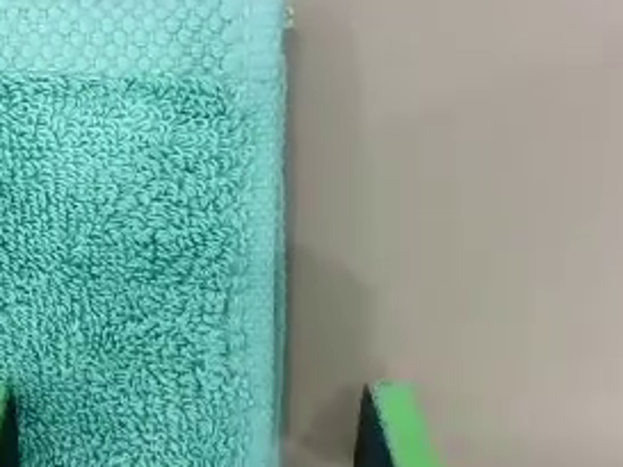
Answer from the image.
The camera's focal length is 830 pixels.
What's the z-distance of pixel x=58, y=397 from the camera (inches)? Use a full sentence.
Pixel x=58, y=397 is at a depth of 5.5 inches.
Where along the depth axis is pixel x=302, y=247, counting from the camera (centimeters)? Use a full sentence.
The camera is separated from pixel x=302, y=247 by 14.6 centimeters.
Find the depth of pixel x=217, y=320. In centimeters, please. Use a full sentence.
Measured from the camera, pixel x=217, y=320 is 13.8 centimeters away.
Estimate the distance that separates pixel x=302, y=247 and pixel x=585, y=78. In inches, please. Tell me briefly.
Straight-line distance, pixel x=302, y=247 to pixel x=585, y=78: 2.3 inches.
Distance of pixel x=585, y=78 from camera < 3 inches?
nope
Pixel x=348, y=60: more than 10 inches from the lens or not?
nope
